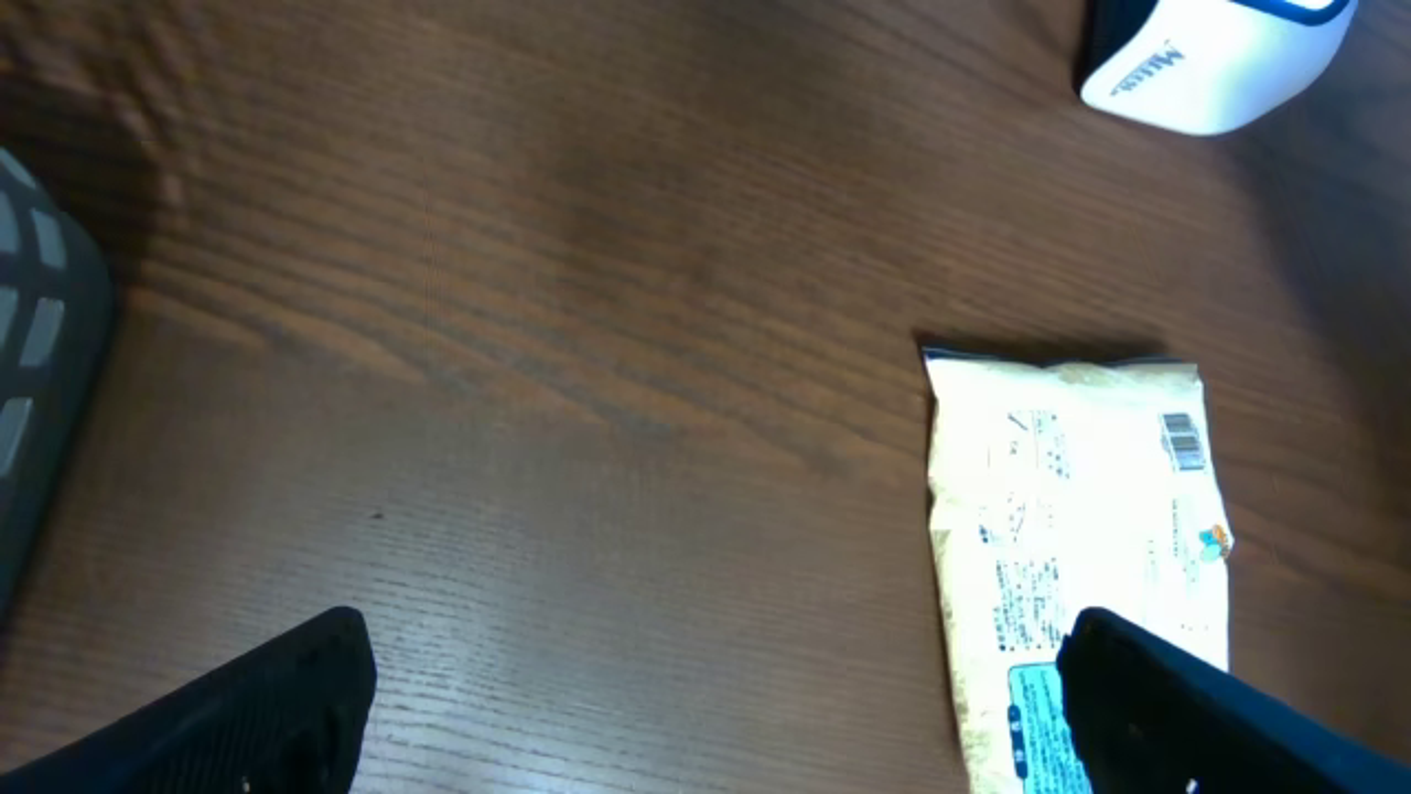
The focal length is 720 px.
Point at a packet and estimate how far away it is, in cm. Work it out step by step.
Location: (1081, 521)
Endpoints: (938, 573), (1225, 563)
Size in the image = √((1225 - 938)² + (573 - 563)²) = 287 px
True size ≈ 11.7 cm
Distance from the camera = focal length · true size / size in the image = 720 · 11.7 / 287 = 29.4 cm
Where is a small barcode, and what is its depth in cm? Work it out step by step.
Location: (1182, 433)
Endpoints: (1177, 414), (1191, 470)
Size in the image = √((1191 - 1177)² + (470 - 414)²) = 58 px
True size ≈ 2.4 cm
Distance from the camera = focal length · true size / size in the image = 720 · 2.4 / 58 = 29.8 cm
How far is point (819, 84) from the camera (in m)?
0.32
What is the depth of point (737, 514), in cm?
30.8
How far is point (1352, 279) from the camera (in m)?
0.38
